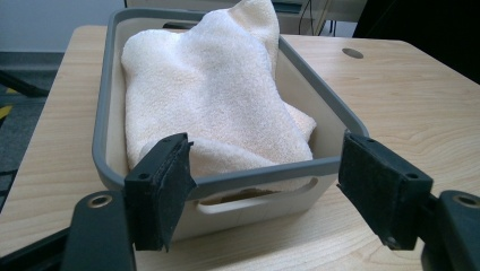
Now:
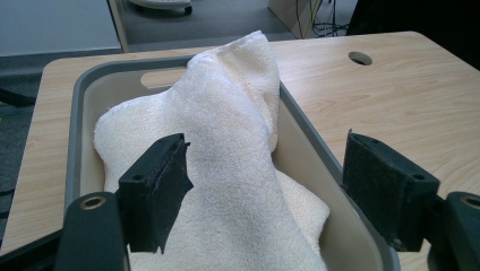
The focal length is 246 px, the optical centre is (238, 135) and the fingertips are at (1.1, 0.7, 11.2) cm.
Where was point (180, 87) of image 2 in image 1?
[196, 28]
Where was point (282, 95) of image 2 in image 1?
[281, 45]
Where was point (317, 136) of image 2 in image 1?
[313, 71]
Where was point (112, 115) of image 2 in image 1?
[140, 35]
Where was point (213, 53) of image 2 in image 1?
[224, 10]
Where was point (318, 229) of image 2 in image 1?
[307, 136]
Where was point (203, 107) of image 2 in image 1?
[215, 35]
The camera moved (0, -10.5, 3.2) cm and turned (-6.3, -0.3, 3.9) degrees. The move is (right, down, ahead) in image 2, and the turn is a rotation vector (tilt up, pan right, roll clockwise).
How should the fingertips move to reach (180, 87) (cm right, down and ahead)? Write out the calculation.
Match in image 1: (196, 28)
Lens distortion: small
With the camera's turn undone = (196, 28) rotated by (6.3, 0.3, -3.9) degrees = (186, -2)
Disparity in y = -2 - 87 = -89 px
Pixels from centre = -2 - 135 = -137 px
Depth = (focal length * move down - pixels from centre * move ahead) / disparity = (246 * (-10.5) - (-137) * 3.2) / (-89) = (-2583 - (-438.4)) / (-89) = -2144.6 / (-89) = 24.1 cm
Right of the camera = (x - centre x) * depth / focal length = (180 - 238) * 24.1 / 246 = -5.7 cm
Down from the camera = (y - centre y) * depth / focal length = (87 - 135) * 24.1 / 246 = -4.7 cm
From the fingertips = (right, down, depth) - fingertips = (-5.7, -4.7, 24.1) - (1.1, 0.7, 11.2) = (-6.8, -5.4, 12.9) cm
Between the fingers? no
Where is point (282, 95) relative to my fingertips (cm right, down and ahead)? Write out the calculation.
Match in image 1: (281, 45)
Lens distortion: small
With the camera's turn undone = (281, 45) rotated by (6.3, 0.3, -3.9) degrees = (277, 10)
Disparity in y = 10 - 95 = -85 px
Pixels from centre = 10 - 135 = -125 px
Depth = (focal length * move down - pixels from centre * move ahead) / disparity = (246 * (-10.5) - (-125) * 3.2) / (-85) = (-2583 - (-400)) / (-85) = -2183 / (-85) = 25.7 cm
Right of the camera = (x - centre x) * depth / focal length = (282 - 238) * 25.7 / 246 = 4.6 cm
Down from the camera = (y - centre y) * depth / focal length = (95 - 135) * 25.7 / 246 = -4.2 cm
From the fingertips = (right, down, depth) - fingertips = (4.6, -4.2, 25.7) - (1.1, 0.7, 11.2) = (3.5, -4.9, 14.5) cm
Between the fingers? no
